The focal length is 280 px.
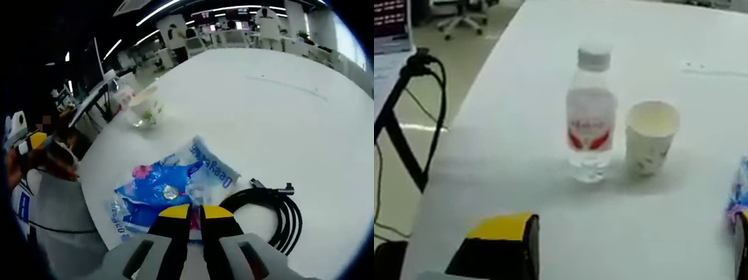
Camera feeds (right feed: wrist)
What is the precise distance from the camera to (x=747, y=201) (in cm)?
29.0

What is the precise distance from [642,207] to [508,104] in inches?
11.50

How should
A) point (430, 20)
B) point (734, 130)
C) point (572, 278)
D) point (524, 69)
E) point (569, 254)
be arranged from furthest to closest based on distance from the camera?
1. point (430, 20)
2. point (524, 69)
3. point (734, 130)
4. point (569, 254)
5. point (572, 278)

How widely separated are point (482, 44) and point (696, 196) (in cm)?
253.5

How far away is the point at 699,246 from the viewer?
0.280 meters

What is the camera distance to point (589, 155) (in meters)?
0.324

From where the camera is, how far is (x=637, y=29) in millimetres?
759

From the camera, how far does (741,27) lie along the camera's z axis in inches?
32.62

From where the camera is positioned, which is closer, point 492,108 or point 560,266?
point 560,266

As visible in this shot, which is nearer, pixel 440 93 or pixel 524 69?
pixel 524 69

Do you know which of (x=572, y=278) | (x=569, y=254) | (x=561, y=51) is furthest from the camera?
(x=561, y=51)

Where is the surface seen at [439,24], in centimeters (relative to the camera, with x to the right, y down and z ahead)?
(-143.6, -118.2, 277.0)

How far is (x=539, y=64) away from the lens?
0.601m

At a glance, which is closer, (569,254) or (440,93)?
(569,254)

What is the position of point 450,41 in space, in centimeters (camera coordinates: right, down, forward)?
(-117.0, -91.1, 257.9)

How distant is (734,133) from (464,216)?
1.427 ft

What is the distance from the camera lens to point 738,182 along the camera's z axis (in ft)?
1.084

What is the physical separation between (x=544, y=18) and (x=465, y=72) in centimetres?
147.8

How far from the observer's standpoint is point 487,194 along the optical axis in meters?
0.356

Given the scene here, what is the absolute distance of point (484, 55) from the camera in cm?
233.2

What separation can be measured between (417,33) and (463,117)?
2996 millimetres

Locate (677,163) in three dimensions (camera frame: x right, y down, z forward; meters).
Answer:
(0.163, 0.037, 0.378)

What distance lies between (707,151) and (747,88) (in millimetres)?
265
